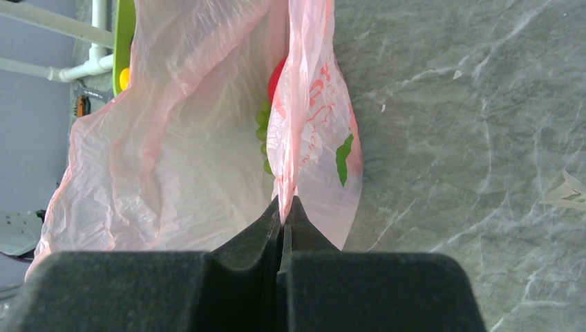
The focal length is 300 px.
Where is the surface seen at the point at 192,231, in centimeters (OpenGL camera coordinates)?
(-9.9, -6.3, -28.0)

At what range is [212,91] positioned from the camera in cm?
31.3

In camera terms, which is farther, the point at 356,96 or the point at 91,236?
the point at 356,96

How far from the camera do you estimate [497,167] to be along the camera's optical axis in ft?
0.85

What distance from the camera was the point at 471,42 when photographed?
0.27 meters

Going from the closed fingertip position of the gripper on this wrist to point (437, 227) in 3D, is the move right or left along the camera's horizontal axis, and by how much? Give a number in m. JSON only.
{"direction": "right", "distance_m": 0.139}

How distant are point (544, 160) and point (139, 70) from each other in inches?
13.66

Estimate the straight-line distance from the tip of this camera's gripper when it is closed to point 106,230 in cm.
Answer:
18.3

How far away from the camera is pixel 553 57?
0.24 metres

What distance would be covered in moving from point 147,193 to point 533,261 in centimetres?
33.6

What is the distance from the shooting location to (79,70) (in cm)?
68.0

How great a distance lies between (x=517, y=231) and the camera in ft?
0.83

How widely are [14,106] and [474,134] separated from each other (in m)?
0.97

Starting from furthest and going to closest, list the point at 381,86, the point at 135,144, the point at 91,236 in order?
the point at 381,86 → the point at 135,144 → the point at 91,236

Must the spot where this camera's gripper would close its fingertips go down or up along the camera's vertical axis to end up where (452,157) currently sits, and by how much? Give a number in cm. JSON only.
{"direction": "up", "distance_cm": 2.5}

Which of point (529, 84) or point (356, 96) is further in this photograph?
point (356, 96)

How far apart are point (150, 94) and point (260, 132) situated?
0.13m

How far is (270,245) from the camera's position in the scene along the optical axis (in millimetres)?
85

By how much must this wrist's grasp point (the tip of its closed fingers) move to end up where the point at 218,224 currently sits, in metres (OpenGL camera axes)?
(-0.074, -0.040, -0.147)

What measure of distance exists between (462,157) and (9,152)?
3.226 feet

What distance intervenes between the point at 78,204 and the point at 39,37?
0.77 metres

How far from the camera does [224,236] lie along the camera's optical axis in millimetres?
296

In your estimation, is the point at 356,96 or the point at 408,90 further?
the point at 356,96

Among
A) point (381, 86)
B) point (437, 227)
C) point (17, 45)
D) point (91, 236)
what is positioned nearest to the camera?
point (91, 236)

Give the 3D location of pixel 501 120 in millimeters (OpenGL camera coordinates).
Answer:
(176, 38, -258)

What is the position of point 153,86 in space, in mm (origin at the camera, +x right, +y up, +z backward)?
(-131, 71, -269)

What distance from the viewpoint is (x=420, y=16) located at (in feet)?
0.96
